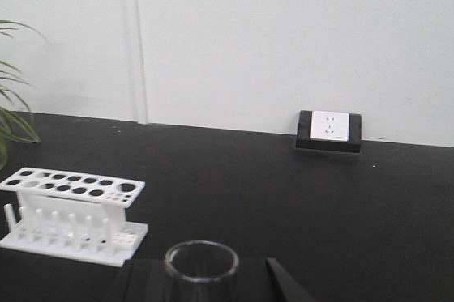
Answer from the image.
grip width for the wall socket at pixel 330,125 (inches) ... 3
